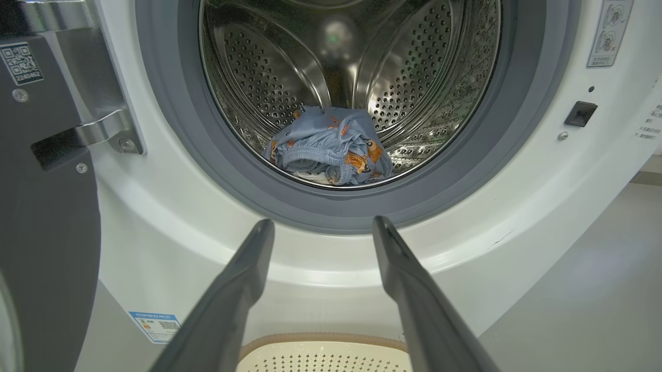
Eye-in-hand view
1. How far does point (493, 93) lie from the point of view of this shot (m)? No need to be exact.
Somewhere near 0.22 meters.
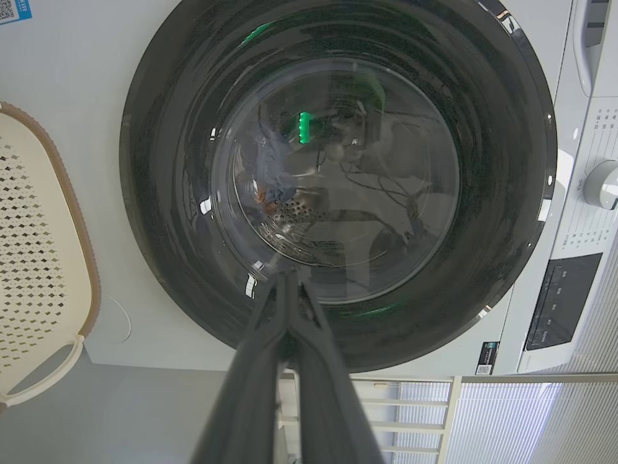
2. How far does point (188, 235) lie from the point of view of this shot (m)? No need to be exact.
Somewhere near 0.35 meters.
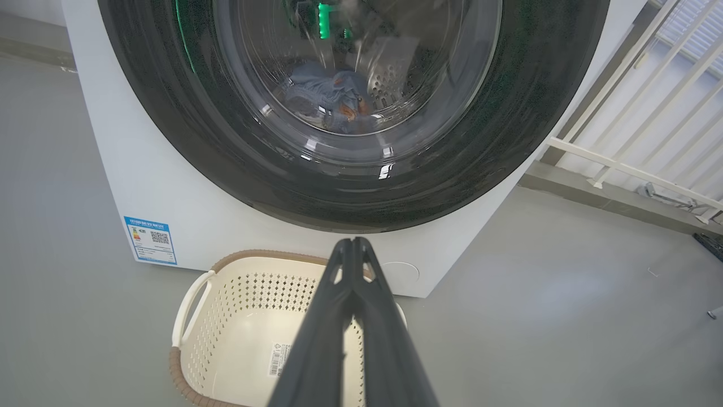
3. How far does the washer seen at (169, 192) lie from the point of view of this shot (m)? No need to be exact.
Somewhere near 0.37 meters.
